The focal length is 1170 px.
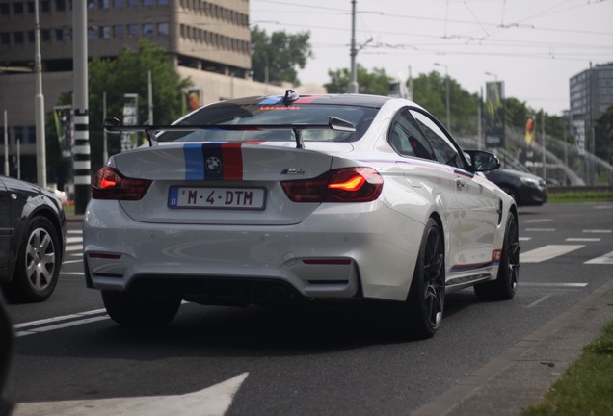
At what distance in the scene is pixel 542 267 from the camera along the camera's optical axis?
1284cm

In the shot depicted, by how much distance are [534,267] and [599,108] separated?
5.46 meters

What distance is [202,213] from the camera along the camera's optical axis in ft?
21.1

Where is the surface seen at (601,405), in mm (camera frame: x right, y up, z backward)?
(1153, -773, -4551)

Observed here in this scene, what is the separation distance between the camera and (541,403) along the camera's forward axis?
468cm

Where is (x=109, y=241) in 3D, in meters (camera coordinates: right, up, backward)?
(-1.12, -0.19, -6.60)

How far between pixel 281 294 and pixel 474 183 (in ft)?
8.64

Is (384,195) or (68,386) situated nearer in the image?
(68,386)

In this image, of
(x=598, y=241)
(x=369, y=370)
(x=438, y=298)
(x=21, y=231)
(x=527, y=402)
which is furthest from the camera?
(x=598, y=241)

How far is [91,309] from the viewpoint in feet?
28.2

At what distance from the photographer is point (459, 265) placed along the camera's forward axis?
7898 mm

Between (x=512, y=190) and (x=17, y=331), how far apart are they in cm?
2387

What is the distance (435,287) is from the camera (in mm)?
7180

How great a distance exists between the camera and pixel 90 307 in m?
8.72

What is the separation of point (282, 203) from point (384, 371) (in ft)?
3.50

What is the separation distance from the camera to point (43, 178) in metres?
36.4

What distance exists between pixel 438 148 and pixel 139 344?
261 centimetres

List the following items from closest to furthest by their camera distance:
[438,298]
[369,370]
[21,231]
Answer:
[369,370] → [438,298] → [21,231]

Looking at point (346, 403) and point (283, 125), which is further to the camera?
point (283, 125)

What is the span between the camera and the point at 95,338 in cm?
698

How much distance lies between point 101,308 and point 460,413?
455cm

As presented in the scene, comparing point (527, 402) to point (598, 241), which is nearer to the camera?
point (527, 402)

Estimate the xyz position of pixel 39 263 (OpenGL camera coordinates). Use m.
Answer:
(-2.11, -0.44, -9.20)
